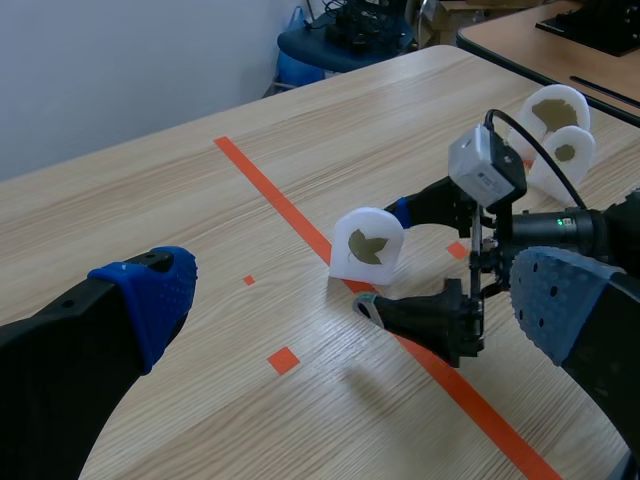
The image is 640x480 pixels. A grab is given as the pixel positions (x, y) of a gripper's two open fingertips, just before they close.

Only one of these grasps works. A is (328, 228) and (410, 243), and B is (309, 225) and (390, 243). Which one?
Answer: A

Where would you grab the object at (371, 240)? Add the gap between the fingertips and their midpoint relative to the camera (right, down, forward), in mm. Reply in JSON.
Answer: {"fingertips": [[323, 236], [414, 238]], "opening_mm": 79, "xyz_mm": [40, -9, 345]}

